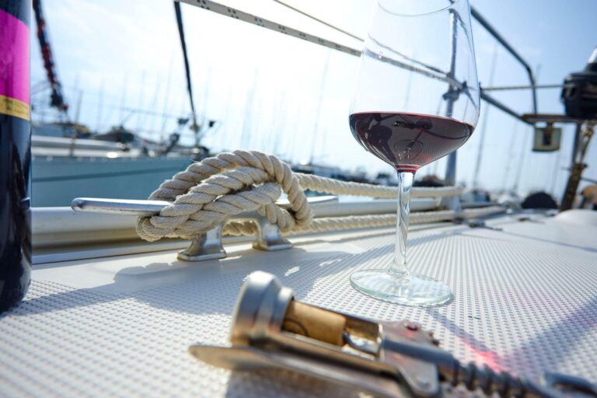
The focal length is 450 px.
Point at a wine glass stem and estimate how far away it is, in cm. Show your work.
Position in the image: (402, 227)
Edge pixels: (399, 278), (405, 172)
Size in the image = √((405 - 399)² + (278 - 172)²) = 106 px
Actual size ≈ 7.9 cm
Depth = focal length × actual size / size in the image = 450 × 7.9 / 106 = 33.5 cm
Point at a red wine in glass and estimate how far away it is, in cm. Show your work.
Position in the image: (407, 137)
Edge pixels: (353, 132), (466, 140)
Size in the image = √((466 - 353)² + (140 - 132)²) = 113 px
Actual size ≈ 8.2 cm
Depth = focal length × actual size / size in the image = 450 × 8.2 / 113 = 32.7 cm
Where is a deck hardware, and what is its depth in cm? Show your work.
Position in the image: (208, 238)
Edge pixels: (71, 205), (336, 200)
Size in the image = √((336 - 71)² + (205 - 200)²) = 265 px
Actual size ≈ 23.0 cm
Depth = focal length × actual size / size in the image = 450 × 23.0 / 265 = 39.1 cm
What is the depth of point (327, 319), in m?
0.206
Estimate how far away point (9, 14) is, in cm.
23.4
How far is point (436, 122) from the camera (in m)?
0.317
